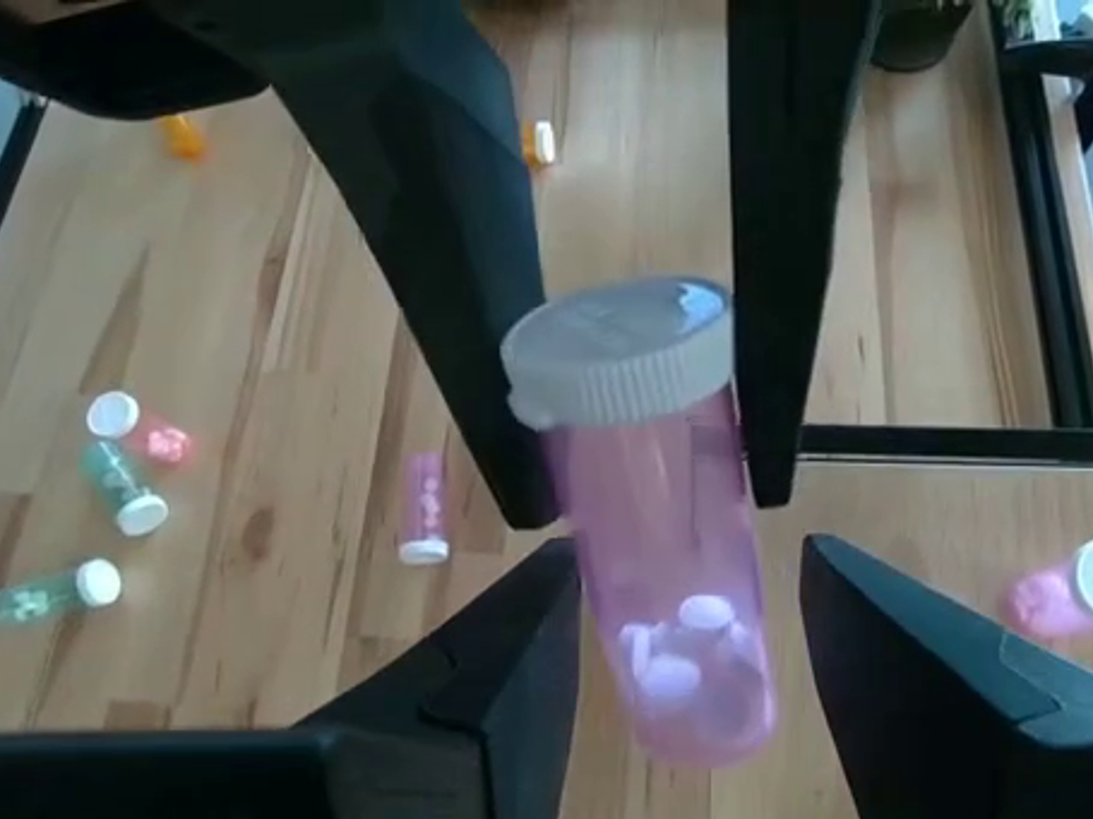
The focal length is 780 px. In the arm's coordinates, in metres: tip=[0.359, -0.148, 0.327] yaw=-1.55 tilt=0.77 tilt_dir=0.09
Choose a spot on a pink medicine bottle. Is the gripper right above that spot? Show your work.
Pink medicine bottle: at (664, 577)
Going straight down, the gripper lands at: (707, 566)
Error right in the image ≈ -0.006 m
Error up in the image ≈ -0.003 m
Image right, in the arm's axes = (cos(yaw), sin(yaw)) = (cos(-1.55), sin(-1.55)) = (0.021, -1.000)
Image up, in the arm's axes = (-sin(yaw), cos(yaw)) = (1.000, 0.021)
Move = error right × image right + error up × image up = -0.006 × (0.021, -1.000) + (-0.003) × (1.000, 0.021) = (-0.003, 0.006) m
Target = tip + move = (0.359, -0.148) + (-0.003, 0.006) = (0.356, -0.142) m
Distance to move = √((-0.003)² + 0.006²) = 0.007 m
Lined up (within 0.02 m)? 0.007 < 0.02, so yes
